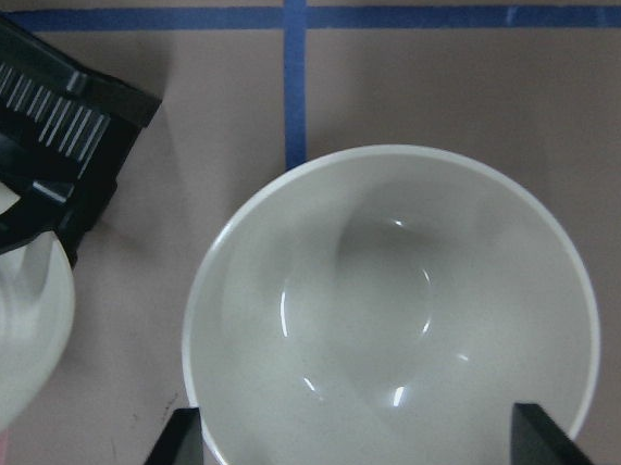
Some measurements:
> Has the surface at (454, 354) got more than 40 cm of space between it and the camera?
nope
> What's the distance to the surface at (568, 253) from the camera position in centimeters?
17.8 cm
> How long would a straight line from the surface at (568, 253) to the surface at (569, 412) be in centimeters?
6.2 cm
> Which object has the greater depth, the surface at (64, 138) or the surface at (50, 457)?
the surface at (50, 457)
> i need the depth for the surface at (569, 412)
(Unit: centimeters)
19.0 cm
> How far away from the viewer does the surface at (240, 3) sit in centimeters?
22.8 cm
> How distant is the surface at (240, 3) from the surface at (50, 457) in centimeters?
24.8 cm
> Please report the distance between the lens and the surface at (32, 360). (Unit: centimeters)
18.5 cm
